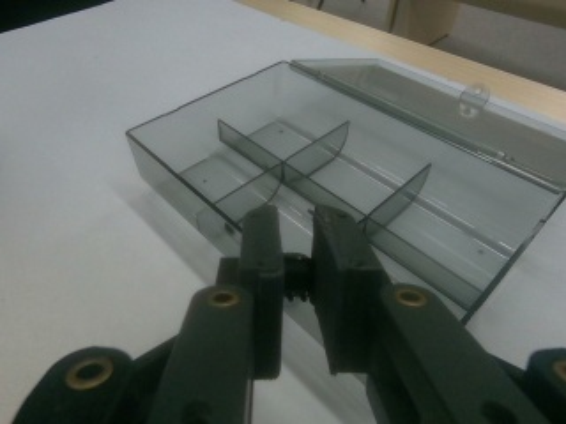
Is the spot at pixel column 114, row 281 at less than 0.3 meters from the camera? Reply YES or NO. YES.
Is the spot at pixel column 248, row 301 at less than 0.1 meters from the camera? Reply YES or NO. YES.
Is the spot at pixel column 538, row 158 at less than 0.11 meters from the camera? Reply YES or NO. NO.
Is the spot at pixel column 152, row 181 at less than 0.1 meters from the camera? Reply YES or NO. NO.
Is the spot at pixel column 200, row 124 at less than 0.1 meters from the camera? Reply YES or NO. NO.
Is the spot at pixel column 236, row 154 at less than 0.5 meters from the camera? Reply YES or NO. YES.
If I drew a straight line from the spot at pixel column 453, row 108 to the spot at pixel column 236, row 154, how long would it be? The 3D distance between the spot at pixel column 453, row 108 and the spot at pixel column 236, row 154 comes to 0.176 meters.
